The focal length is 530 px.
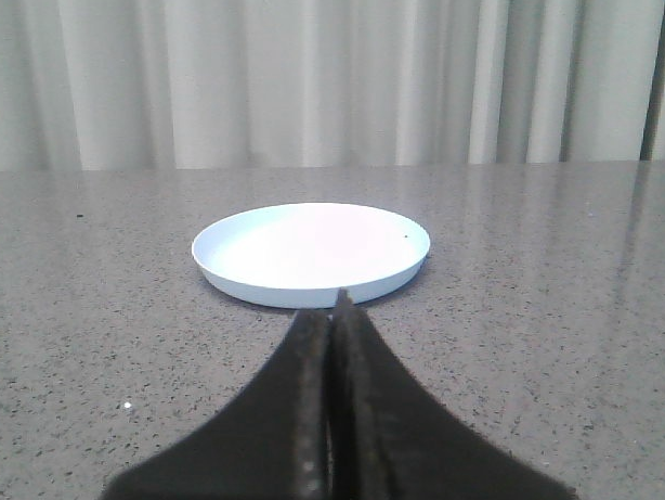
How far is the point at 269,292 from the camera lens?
34.0 centimetres

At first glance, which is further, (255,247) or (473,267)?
(255,247)

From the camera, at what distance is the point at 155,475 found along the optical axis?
6.0 cm

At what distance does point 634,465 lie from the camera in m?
0.224

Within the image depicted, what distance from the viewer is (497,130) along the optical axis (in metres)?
0.752

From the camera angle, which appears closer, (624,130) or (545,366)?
(545,366)

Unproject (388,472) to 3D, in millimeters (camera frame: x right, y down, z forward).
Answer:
(7, 26, 65)

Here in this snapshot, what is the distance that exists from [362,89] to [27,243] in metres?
0.456

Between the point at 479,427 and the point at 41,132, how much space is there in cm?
73.3

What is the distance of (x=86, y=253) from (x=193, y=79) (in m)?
0.335

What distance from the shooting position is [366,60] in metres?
0.713

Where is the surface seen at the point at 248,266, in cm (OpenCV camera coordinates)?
(-6.5, 1.3, 41.5)

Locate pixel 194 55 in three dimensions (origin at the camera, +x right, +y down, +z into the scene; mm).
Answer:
(-180, -253, 686)

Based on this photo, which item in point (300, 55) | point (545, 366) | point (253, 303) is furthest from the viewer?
point (300, 55)

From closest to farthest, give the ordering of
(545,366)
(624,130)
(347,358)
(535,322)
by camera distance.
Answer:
(347,358) → (545,366) → (535,322) → (624,130)

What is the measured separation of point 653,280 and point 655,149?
46.7cm

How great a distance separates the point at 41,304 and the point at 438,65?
561 mm

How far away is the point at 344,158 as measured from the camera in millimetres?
757

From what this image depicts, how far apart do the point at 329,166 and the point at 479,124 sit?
8.50 inches

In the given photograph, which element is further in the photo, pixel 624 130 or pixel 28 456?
pixel 624 130

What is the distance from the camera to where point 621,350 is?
0.993 feet

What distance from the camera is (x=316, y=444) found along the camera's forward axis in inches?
2.75

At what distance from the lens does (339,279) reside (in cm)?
39.3
